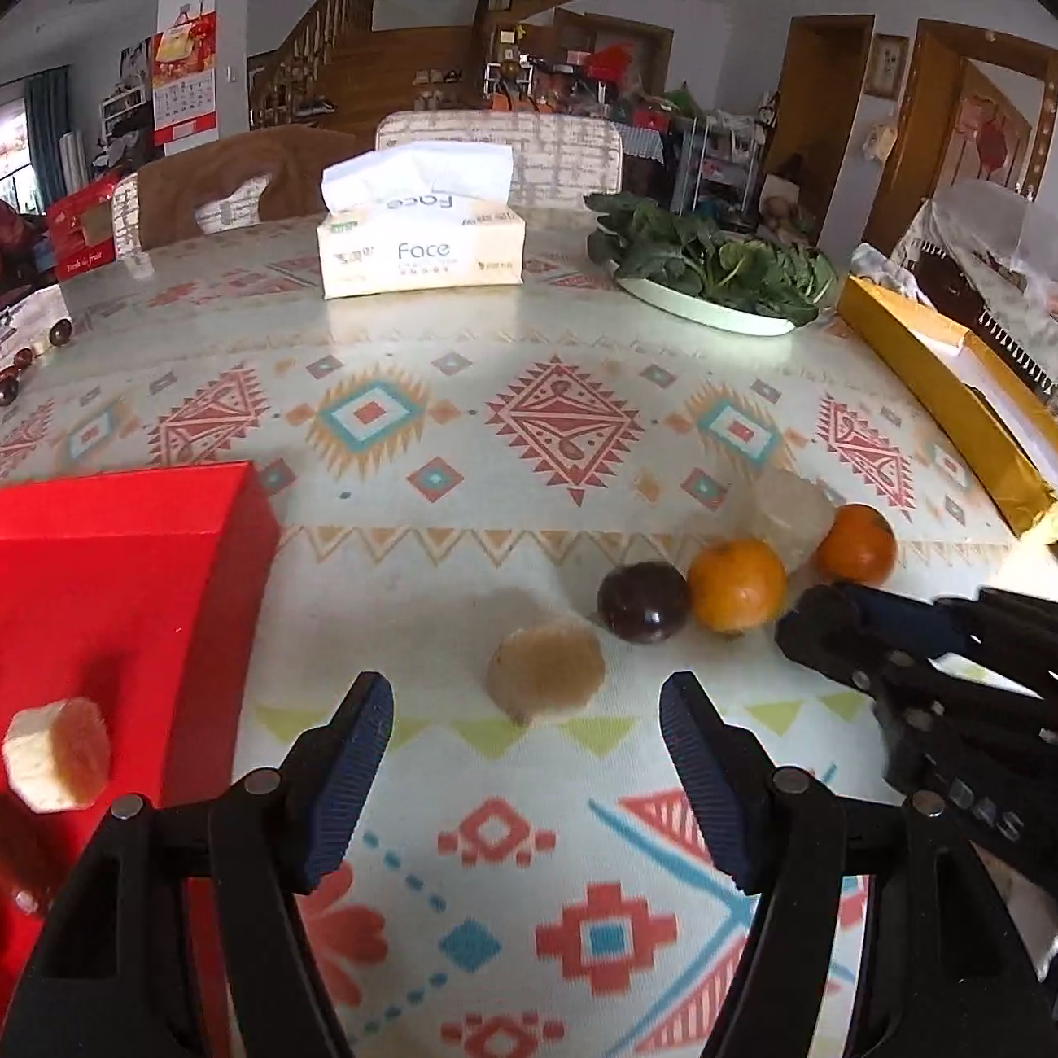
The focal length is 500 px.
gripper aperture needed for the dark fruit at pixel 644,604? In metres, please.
I'd say 0.029 metres.
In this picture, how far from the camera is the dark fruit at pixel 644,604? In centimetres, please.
Estimated at 14.6 centimetres.
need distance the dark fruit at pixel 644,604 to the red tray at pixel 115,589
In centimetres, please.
Looks like 19.7 centimetres.
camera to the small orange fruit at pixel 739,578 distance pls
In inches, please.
Its depth is about 5.7 inches.
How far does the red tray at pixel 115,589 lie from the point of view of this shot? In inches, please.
Around 5.8 inches.
